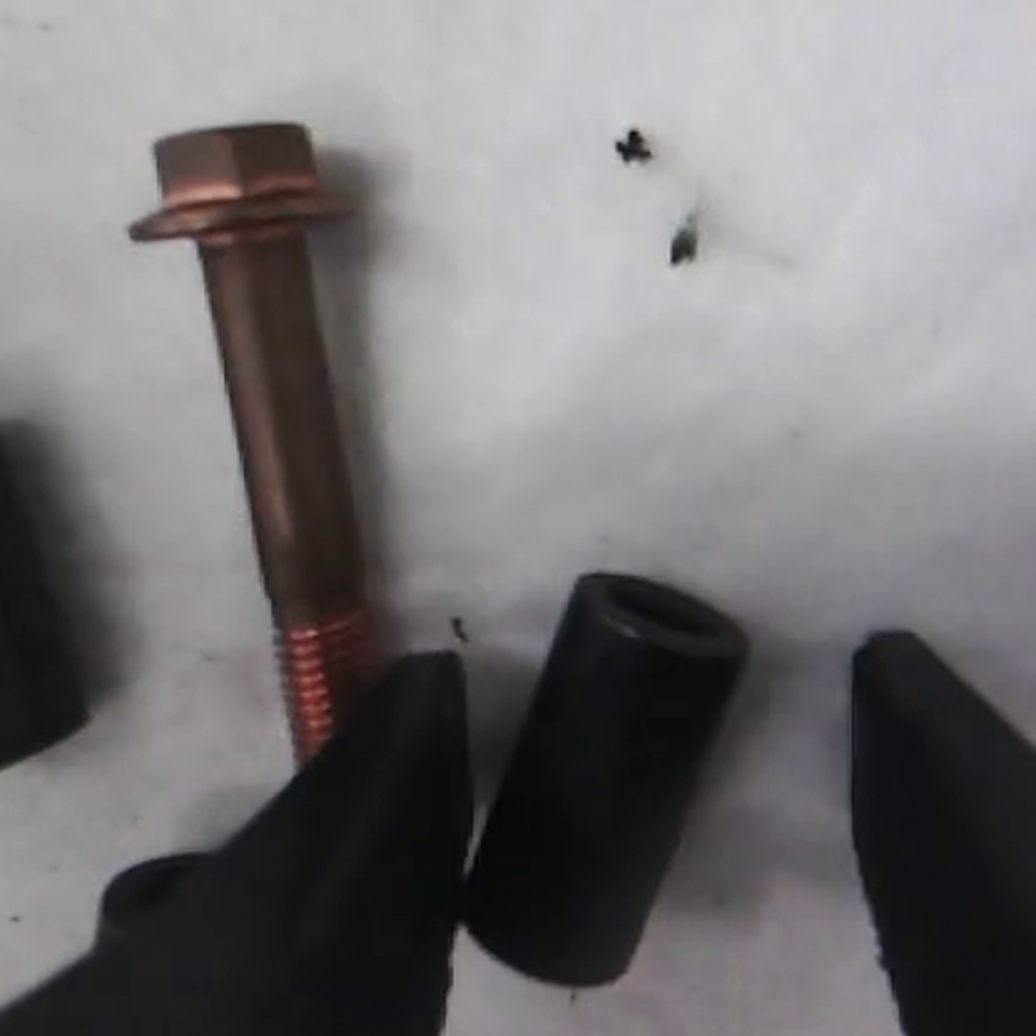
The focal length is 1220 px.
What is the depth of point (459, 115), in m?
0.125
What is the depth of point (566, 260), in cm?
12.5
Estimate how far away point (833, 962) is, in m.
0.125
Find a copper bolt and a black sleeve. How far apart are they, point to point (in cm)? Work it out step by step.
Copper bolt: at (277, 439), depth ≈ 11.9 cm
Black sleeve: at (598, 800), depth ≈ 11.1 cm
Offset across the image ≈ 4.5 cm
Depth offset = 11.9 - 11.1 = 0.8 cm
Distance = √(offset across the image² + depth offset²) = √(4.5² + 0.8²) = 4.6 cm
